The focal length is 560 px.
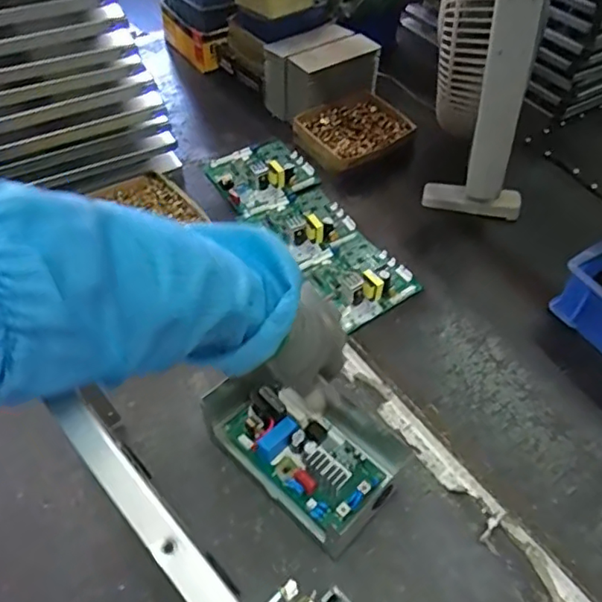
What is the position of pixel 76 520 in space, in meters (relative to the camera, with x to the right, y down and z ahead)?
(-0.220, 0.215, 0.544)

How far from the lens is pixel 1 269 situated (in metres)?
0.236

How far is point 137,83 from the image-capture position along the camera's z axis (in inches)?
31.86

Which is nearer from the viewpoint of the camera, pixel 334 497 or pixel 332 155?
pixel 334 497

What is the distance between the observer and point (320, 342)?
507mm

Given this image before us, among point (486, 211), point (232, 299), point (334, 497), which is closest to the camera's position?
point (232, 299)

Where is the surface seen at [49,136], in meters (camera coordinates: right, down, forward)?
(-0.350, -0.229, 0.774)

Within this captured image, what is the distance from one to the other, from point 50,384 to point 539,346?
2.055 feet

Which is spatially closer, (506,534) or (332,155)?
(506,534)

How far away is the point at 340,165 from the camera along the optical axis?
898 millimetres

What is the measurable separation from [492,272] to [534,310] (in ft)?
0.274

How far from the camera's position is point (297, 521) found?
1.782ft

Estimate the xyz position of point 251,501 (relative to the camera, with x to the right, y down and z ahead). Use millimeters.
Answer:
(-50, 202, 562)

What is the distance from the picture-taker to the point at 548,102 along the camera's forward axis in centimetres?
106.8

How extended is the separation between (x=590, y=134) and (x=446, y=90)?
1.596 ft

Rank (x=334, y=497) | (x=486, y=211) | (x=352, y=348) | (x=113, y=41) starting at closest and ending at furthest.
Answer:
(x=334, y=497) < (x=352, y=348) < (x=113, y=41) < (x=486, y=211)

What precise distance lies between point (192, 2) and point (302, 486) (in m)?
0.959

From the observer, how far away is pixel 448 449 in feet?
2.002

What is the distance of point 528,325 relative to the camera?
743 mm

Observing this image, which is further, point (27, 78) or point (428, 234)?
point (428, 234)

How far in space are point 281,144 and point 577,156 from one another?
1.778ft

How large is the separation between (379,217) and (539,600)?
1.959ft

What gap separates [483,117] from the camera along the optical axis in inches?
29.54
